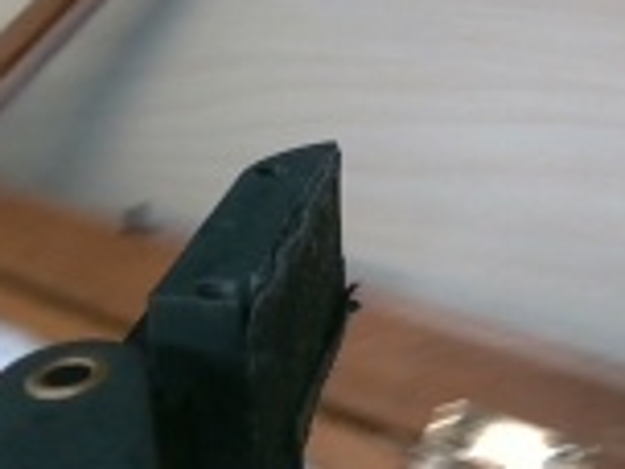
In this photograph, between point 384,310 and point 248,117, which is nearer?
point 384,310

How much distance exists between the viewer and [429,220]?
216 millimetres

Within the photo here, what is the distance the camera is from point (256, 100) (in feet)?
0.886

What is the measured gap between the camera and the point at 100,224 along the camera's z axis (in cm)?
20.7

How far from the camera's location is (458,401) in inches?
5.37

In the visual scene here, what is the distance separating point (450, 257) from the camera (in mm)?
208

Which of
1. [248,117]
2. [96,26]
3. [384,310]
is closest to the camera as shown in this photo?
[384,310]

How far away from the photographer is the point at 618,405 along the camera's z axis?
0.124m

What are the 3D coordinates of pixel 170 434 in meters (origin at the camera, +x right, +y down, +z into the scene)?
(-0.011, 0.016, 0.076)

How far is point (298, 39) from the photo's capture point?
0.273 m

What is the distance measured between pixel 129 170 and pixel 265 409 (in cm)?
21.9

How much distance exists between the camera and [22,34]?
0.934 feet

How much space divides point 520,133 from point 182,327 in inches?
6.10

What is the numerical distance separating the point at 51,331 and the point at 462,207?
9.2cm

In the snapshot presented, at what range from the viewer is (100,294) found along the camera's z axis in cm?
19.1

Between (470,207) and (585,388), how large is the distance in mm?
88

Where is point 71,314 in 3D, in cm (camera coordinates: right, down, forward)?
(-4.6, 1.5, 19.2)

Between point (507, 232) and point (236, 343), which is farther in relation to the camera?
point (507, 232)

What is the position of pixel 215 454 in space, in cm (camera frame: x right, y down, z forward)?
(-0.7, 1.7, 7.6)

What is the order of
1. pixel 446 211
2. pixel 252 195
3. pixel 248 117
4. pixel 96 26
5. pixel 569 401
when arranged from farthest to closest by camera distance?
pixel 96 26, pixel 248 117, pixel 446 211, pixel 569 401, pixel 252 195

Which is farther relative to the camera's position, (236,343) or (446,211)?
(446,211)

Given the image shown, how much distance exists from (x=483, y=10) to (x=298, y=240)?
173 millimetres

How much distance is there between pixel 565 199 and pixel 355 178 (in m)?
0.060
